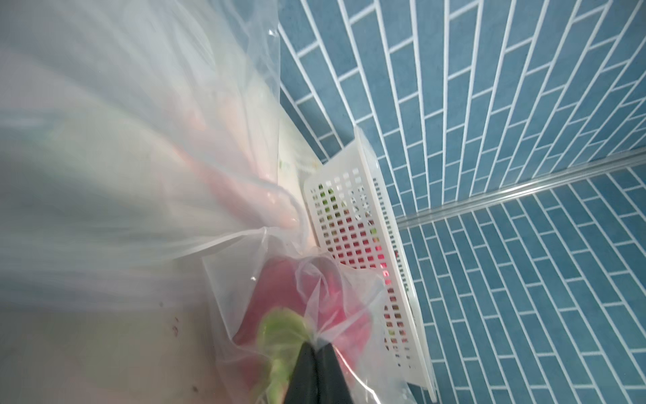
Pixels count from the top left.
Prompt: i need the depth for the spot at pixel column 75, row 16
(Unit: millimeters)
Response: The spot at pixel column 75, row 16 sits about 120 millimeters away.

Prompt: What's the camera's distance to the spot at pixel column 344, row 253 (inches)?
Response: About 12.2 inches from the camera.

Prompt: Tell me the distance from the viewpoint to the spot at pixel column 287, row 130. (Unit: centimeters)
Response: 35.1 centimeters or so.

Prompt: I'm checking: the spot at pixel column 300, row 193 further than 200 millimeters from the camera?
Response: yes

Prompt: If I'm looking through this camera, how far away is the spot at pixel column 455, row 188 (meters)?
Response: Estimated at 0.672 meters.

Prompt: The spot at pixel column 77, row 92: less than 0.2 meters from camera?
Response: yes

